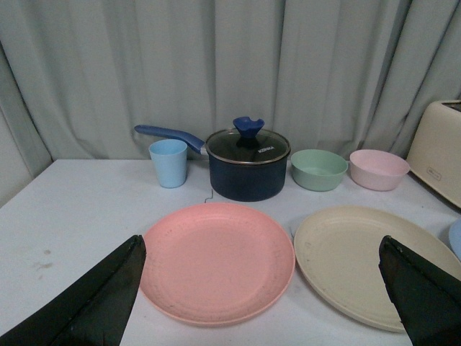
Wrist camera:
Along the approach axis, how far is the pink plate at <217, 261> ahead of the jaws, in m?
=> About 0.23 metres along the axis.
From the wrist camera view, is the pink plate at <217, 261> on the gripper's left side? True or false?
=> True
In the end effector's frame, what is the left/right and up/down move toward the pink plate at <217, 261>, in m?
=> You'd move 0.03 metres left and 0.25 metres down.
